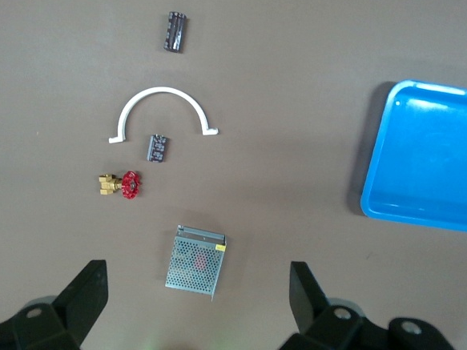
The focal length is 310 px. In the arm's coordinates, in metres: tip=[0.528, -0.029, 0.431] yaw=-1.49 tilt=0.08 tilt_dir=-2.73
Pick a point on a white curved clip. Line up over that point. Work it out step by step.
White curved clip: pixel (155, 90)
Spot straight below the gripper: (207, 157)
Offset right in the picture ≈ -0.088 m
Offset up in the picture ≈ 0.127 m
Picture right, in the arm's axes = (cos(yaw), sin(yaw)) = (cos(-1.49), sin(-1.49)) = (0.081, -0.997)
Picture up, in the arm's axes = (-sin(yaw), cos(yaw)) = (0.997, 0.081)
Move = offset right × picture right + offset up × picture up = -0.088 × (0.081, -0.997) + 0.127 × (0.997, 0.081) = (0.119, 0.098) m
Goal = tip + move = (0.528, -0.029) + (0.119, 0.098) = (0.647, 0.069) m
Length of the move = √(0.119² + 0.098²) = 0.154 m
Lined up before the move (within 0.02 m)? 0.154 ≥ 0.02, so no
